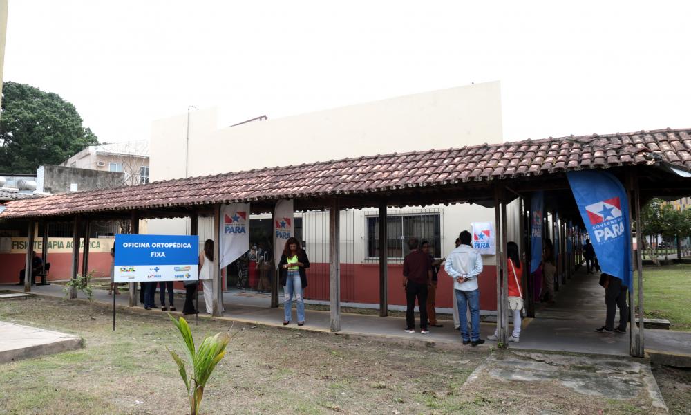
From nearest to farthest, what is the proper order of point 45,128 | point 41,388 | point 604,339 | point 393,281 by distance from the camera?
point 41,388
point 604,339
point 393,281
point 45,128

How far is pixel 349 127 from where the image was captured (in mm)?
14164

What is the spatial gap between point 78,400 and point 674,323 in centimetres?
1073

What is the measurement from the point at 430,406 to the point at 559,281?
14615 millimetres

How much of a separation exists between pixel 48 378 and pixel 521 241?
30.4 ft

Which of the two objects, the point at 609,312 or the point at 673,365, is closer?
the point at 673,365

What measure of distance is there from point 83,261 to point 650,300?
17552 mm

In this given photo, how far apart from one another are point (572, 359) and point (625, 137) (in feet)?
11.4

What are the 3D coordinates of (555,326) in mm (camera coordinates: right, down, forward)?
(4143, 2341, 9367)

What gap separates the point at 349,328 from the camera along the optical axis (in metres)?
9.40

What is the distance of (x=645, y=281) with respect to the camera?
19375 mm

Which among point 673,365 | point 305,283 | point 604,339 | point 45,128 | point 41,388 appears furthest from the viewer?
point 45,128

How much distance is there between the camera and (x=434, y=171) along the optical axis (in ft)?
25.8

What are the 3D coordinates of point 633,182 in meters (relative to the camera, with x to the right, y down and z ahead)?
(4.08, -0.36, 6.73)

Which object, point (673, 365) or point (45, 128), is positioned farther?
point (45, 128)

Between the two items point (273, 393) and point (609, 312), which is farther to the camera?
point (609, 312)

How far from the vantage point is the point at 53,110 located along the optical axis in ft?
134

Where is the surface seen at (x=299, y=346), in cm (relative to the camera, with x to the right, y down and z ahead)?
(-79, 237, 810)

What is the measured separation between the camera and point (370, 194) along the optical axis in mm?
9688

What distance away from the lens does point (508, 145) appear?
809 centimetres

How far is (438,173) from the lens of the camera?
25.3ft

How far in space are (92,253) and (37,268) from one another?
4.08m

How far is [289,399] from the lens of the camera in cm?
519
